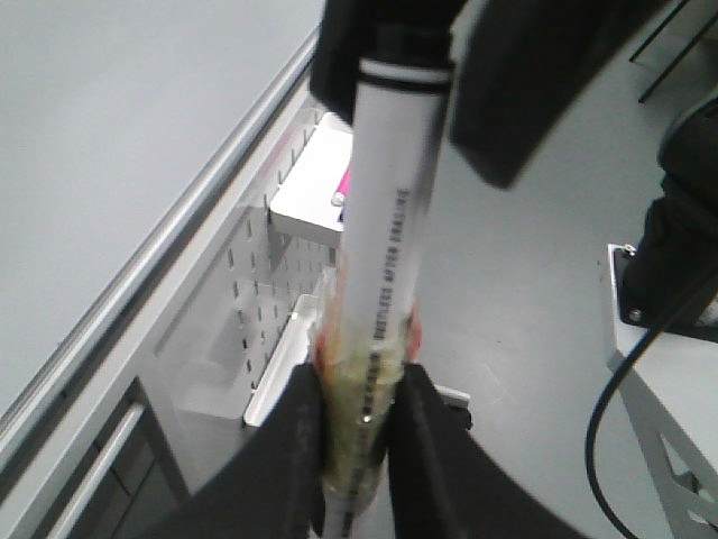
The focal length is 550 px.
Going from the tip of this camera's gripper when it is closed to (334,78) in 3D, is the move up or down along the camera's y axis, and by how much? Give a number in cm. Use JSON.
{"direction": "up", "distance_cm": 5.8}

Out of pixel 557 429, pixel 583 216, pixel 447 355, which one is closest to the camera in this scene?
pixel 557 429

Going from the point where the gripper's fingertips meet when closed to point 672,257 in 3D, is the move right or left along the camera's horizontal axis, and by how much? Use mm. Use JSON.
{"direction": "right", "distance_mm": 217}

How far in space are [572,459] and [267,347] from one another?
0.752 meters

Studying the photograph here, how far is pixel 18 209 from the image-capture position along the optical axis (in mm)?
232

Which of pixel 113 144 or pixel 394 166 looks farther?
pixel 113 144

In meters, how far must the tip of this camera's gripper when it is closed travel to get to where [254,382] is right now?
0.554

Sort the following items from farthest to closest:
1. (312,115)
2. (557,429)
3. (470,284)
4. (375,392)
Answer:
(470,284)
(557,429)
(312,115)
(375,392)

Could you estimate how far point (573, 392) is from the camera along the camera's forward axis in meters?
1.208

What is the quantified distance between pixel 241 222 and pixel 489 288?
3.328 ft

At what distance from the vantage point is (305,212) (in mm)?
571

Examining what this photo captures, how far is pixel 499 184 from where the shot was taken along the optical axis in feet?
0.297

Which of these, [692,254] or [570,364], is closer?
[692,254]

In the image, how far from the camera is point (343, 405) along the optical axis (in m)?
0.098

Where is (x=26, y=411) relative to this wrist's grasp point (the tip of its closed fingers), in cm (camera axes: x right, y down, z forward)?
(-15.7, 4.4, 14.7)

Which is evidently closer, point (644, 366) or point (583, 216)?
point (644, 366)

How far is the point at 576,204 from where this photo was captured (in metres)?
1.645

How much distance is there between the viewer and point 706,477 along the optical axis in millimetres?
383

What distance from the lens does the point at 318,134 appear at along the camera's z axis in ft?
2.190

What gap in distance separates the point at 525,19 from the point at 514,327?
1.312 metres

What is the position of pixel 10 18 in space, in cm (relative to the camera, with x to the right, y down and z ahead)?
(-13.4, -8.8, 21.4)

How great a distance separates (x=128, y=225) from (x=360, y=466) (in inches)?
9.90

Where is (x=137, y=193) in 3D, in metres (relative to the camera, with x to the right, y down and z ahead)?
(-0.125, -0.030, 0.313)

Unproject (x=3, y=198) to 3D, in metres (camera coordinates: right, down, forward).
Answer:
(-0.142, -0.020, 0.223)

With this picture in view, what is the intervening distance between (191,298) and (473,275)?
1.083 m

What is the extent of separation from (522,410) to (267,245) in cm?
81.3

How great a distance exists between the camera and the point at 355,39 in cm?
7.9
